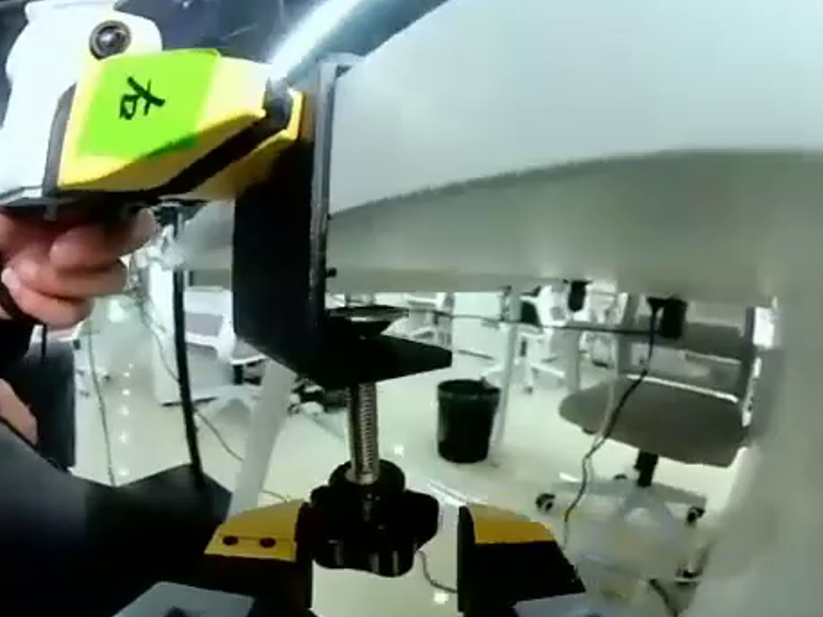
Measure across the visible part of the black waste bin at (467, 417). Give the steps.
Real span ≈ 20.5 cm
Edge pixels: (438, 420), (494, 422)
Apparent span = √((494 − 438)² + (422 − 420)²) = 56 px
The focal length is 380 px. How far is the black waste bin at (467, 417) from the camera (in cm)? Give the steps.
Depth = focal length × real span / apparent span = 380 × 20.5 / 56 = 139.1 cm
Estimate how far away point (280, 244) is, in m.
0.064
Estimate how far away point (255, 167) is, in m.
0.066
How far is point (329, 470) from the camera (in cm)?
123.9
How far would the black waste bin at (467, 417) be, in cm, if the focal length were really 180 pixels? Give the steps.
Depth = focal length × real span / apparent span = 180 × 20.5 / 56 = 65.9 cm
